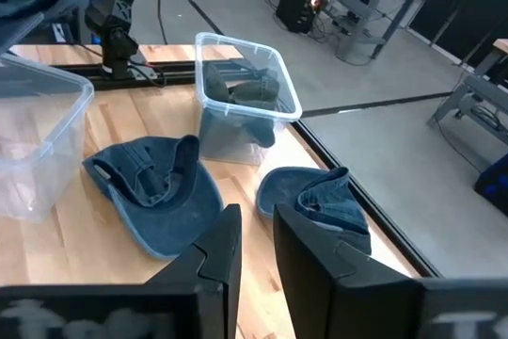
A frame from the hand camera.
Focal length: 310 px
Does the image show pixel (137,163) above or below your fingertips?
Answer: above
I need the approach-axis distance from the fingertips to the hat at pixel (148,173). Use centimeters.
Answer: 38.8
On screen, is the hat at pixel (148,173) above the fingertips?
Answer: yes
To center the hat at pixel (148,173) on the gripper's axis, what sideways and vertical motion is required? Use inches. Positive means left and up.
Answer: (+6.2, -5.4)
